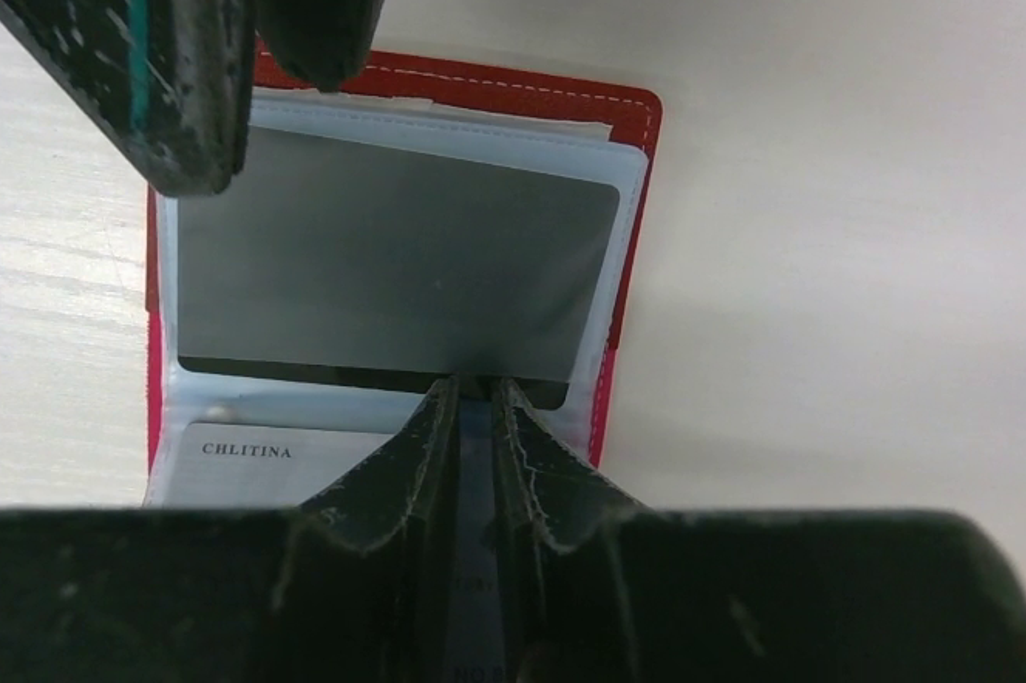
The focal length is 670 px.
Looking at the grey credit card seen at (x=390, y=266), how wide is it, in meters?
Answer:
0.051 m
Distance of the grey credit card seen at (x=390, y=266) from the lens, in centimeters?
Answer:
13.8 cm
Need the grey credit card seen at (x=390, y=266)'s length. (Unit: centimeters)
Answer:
8.6 cm
